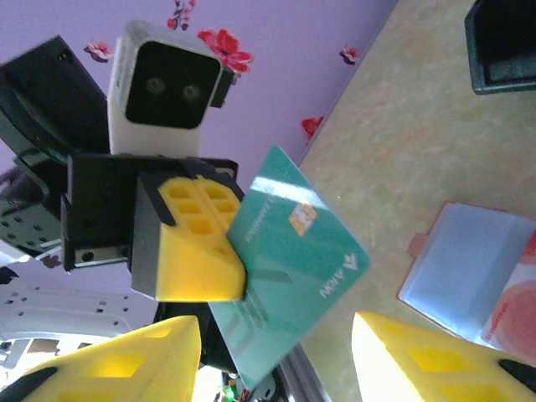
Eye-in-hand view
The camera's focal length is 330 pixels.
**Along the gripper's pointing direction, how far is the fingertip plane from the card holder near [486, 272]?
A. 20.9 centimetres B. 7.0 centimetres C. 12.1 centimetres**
C

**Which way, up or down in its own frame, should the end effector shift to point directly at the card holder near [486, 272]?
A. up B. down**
B

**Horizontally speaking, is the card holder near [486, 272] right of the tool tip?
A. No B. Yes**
B

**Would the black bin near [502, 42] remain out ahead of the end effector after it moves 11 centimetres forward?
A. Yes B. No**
A

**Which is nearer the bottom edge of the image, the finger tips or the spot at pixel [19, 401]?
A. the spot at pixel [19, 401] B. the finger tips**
A

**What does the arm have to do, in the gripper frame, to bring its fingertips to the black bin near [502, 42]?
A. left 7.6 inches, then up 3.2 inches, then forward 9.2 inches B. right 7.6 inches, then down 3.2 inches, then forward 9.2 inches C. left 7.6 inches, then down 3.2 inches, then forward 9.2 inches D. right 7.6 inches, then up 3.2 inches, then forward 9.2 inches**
D

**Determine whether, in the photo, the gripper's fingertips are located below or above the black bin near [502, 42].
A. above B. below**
B

